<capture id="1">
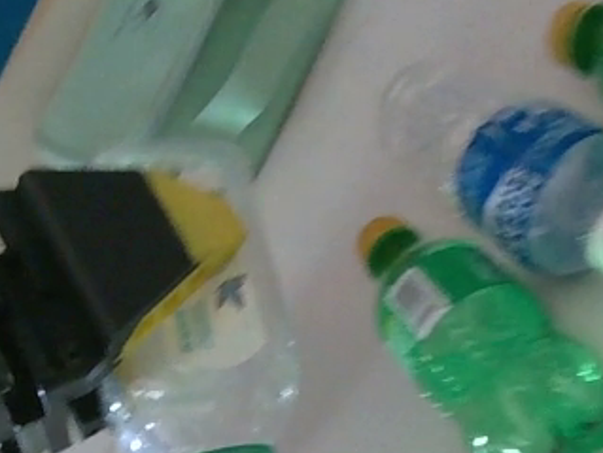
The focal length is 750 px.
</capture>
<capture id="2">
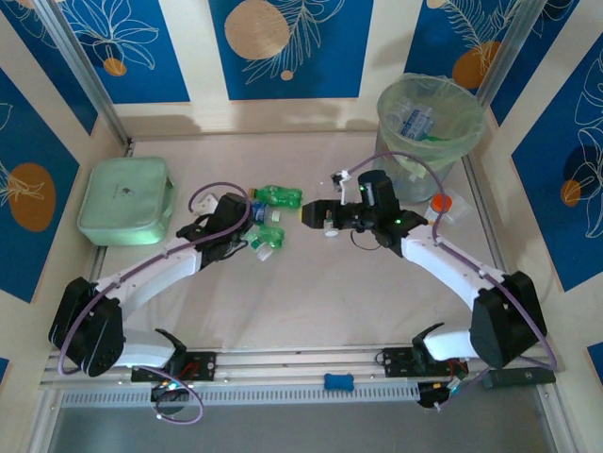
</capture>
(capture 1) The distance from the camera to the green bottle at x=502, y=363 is 10.0 inches.
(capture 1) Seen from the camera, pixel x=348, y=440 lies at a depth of 14.7 inches.
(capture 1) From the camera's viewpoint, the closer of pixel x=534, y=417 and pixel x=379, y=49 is pixel x=534, y=417.
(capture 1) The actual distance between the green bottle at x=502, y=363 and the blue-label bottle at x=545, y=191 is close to 2.7 inches.
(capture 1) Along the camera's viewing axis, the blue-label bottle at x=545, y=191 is 10.8 inches out.
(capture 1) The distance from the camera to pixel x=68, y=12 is 27.0 inches.
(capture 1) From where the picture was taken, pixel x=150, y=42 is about 21.8 inches away.
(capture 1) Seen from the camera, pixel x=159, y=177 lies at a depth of 9.8 inches.
